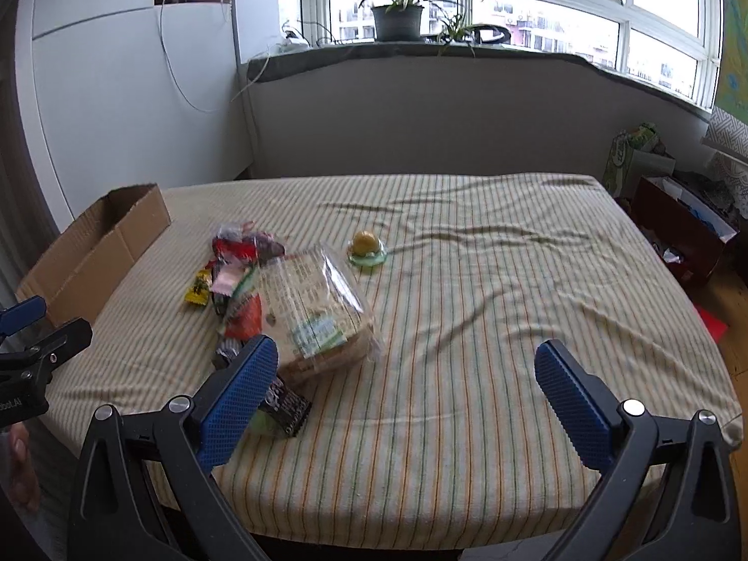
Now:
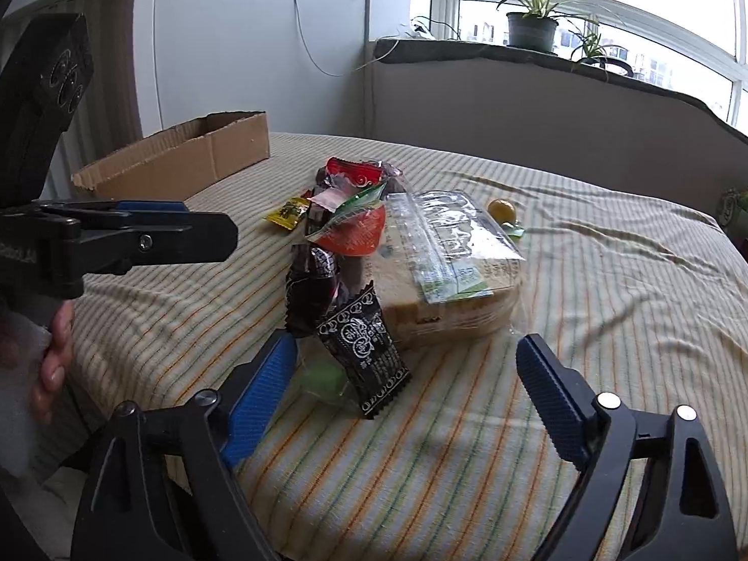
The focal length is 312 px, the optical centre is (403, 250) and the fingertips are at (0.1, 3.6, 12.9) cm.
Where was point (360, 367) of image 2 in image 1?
[274, 410]
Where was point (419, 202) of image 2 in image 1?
[290, 268]
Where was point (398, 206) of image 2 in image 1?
[275, 275]
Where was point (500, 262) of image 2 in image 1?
[348, 313]
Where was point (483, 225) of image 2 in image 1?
[336, 281]
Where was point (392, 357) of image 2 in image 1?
[293, 397]
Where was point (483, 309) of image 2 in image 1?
[342, 351]
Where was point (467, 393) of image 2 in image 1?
[350, 406]
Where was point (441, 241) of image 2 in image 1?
[307, 303]
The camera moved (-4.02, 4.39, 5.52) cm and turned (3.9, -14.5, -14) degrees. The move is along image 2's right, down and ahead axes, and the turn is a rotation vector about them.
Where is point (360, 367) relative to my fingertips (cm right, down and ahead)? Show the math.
Match in image 1: (274, 410)
Lens distortion: too large to triangulate
Depth by eye ≈ 10.5 cm
Right of the camera ≈ -1.5 cm
Down from the camera ≈ 4.2 cm
From the fingertips = (right, down, depth) - fingertips = (-1.5, 4.2, 10.5) - (0.1, 3.6, 12.9) = (-1.6, 0.6, -2.4) cm
Is that point where the fingertips would close? yes
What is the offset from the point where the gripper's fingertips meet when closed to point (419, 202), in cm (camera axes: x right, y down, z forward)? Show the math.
Match in image 1: (290, 268)
Lens distortion: small
Without the rotation = (290, 268) rotated by (-3.9, 14.5, 14) degrees = (369, 271)
Disparity in y = 271 - 202 = 69 px
Pixels from centre = 271 - 250 = 21 px
Depth = (focal length · move down - pixels from centre · move ahead) / disparity = (312 · 4.39 - 21 · 5.52) / 69 = (1369.68 - 115.92) / 69 = 1253.76 / 69 = 18.2 cm
Right of the camera = (x - centre x) · depth / focal length = (419 - 403) · 18.2 / 312 = 0.9 cm
Down from the camera = (y - centre y) · depth / focal length = (202 - 250) · 18.2 / 312 = -2.8 cm
From the fingertips = (right, down, depth) - fingertips = (0.9, -2.8, 18.2) - (0.1, 3.6, 12.9) = (0.8, -6.4, 5.3) cm
Is that point where the fingertips would close? no
